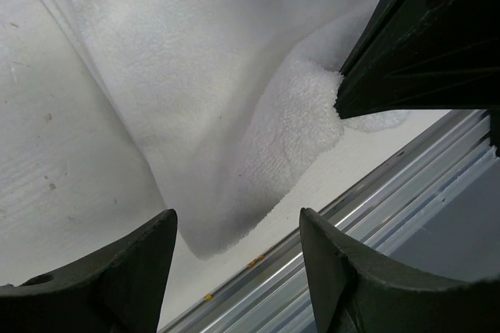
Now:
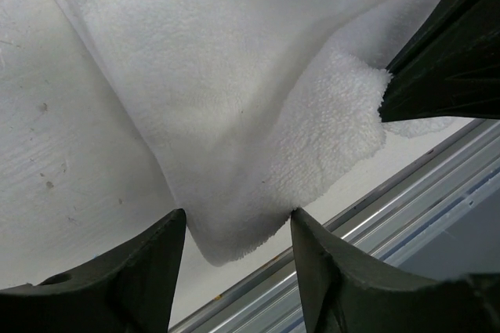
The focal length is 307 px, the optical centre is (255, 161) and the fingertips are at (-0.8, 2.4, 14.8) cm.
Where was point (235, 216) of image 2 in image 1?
[219, 207]
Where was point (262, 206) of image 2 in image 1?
[240, 197]
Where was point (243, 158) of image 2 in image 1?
[223, 158]
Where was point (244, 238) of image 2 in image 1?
[227, 231]
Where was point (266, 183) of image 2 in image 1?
[243, 176]
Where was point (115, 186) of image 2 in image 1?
[111, 187]
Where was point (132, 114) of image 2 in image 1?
[125, 119]
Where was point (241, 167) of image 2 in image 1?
[221, 165]
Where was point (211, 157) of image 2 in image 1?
[195, 157]
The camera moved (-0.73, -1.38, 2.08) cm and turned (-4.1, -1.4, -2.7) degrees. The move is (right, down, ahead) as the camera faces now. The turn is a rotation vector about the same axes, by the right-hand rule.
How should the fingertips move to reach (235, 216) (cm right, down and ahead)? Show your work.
Match in image 1: (219, 207)
Lens distortion: small
Corrected for the turn = (219, 207) rotated by (4.1, 1.4, 2.7) degrees = (225, 183)
Shift in y = 183 - 216 = -33 px
Pixels from centre = 183 - 161 = 22 px
Depth = (focal length × move down - pixels from centre × move ahead) / shift = (307 × (-1.38) - 22 × 2.08) / (-33) = (-423.66 - 45.76) / (-33) = -469.42 / (-33) = 14.2 cm
Right of the camera = (x - centre x) × depth / focal length = (235 - 255) × 14.2 / 307 = -0.9 cm
Down from the camera = (y - centre y) × depth / focal length = (216 - 161) × 14.2 / 307 = 2.5 cm
Offset = (right, down, depth) - fingertips = (-0.9, 2.5, 14.2) - (-0.8, 2.4, 14.8) = (-0.1, 0.1, -0.6) cm
Between the fingers? yes
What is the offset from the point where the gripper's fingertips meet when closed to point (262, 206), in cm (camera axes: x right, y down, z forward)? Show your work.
Match in image 1: (240, 197)
Lens distortion: small
Corrected for the turn = (240, 197) rotated by (4.1, 1.4, 2.7) degrees = (246, 174)
Shift in y = 174 - 206 = -32 px
Pixels from centre = 174 - 161 = 13 px
Depth = (focal length × move down - pixels from centre × move ahead) / shift = (307 × (-1.38) - 13 × 2.08) / (-32) = (-423.66 - 27.04) / (-32) = -450.7 / (-32) = 14.1 cm
Right of the camera = (x - centre x) × depth / focal length = (262 - 255) × 14.1 / 307 = 0.3 cm
Down from the camera = (y - centre y) × depth / focal length = (206 - 161) × 14.1 / 307 = 2.1 cm
Offset = (right, down, depth) - fingertips = (0.3, 2.1, 14.1) - (-0.8, 2.4, 14.8) = (1.1, -0.3, -0.7) cm
Between the fingers? yes
